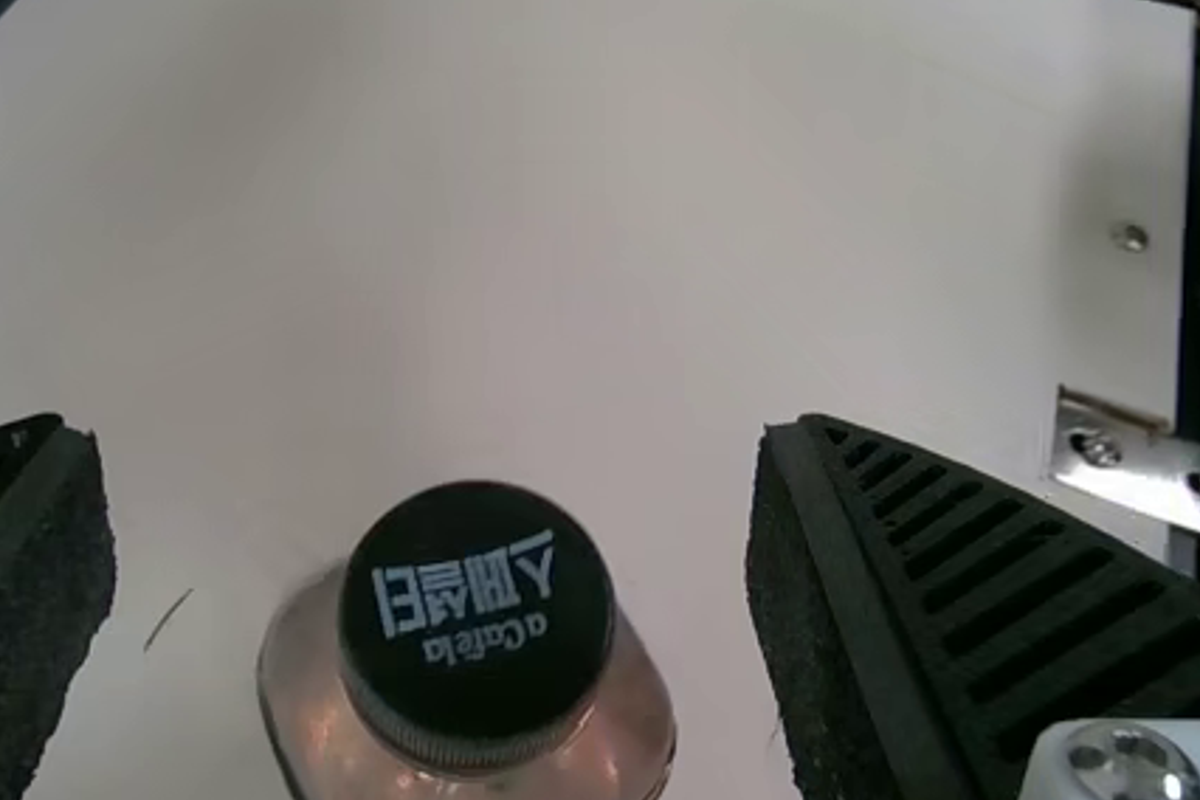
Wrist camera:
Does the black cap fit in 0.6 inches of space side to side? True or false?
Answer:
false
